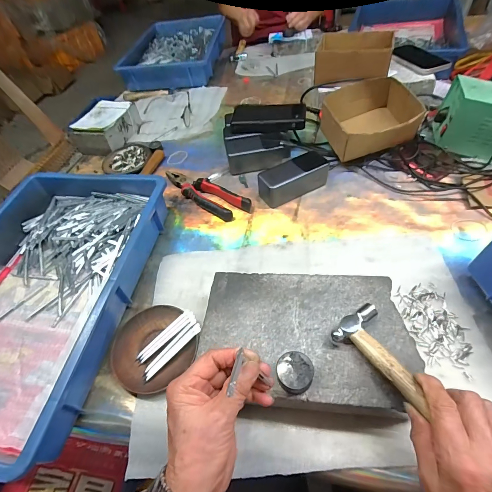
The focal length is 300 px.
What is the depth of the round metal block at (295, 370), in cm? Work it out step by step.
Opposite edges: (294, 350), (294, 395)
True span across the view ~ 4.6 cm
Span in the image = 395 - 350 = 45 px
Distance = focal length * true span / span in the image = 300 * 4.6 / 45 = 30.7 cm
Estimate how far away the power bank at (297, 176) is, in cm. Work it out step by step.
Opposite edges: (258, 194), (328, 162)
True span across the view ~ 14.4 cm
Span in the image = sqrt((328 - 258)**2 + (194 - 162)**2) = 77 px
Distance = focal length * true span / span in the image = 300 * 14.4 / 77 = 56.1 cm
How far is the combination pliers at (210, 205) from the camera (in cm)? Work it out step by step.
Opposite edges: (165, 172), (250, 212)
True span across the view ~ 18.4 cm
Span in the image = sqrt((250 - 165)**2 + (212 - 172)**2) = 94 px
Distance = focal length * true span / span in the image = 300 * 18.4 / 94 = 58.7 cm
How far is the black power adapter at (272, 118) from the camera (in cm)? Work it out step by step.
Opposite edges: (230, 119), (305, 118)
True span across the view ~ 16.1 cm
Span in the image = sqrt((305 - 230)**2 + (119 - 118)**2) = 75 px
Distance = focal length * true span / span in the image = 300 * 16.1 / 75 = 64.4 cm
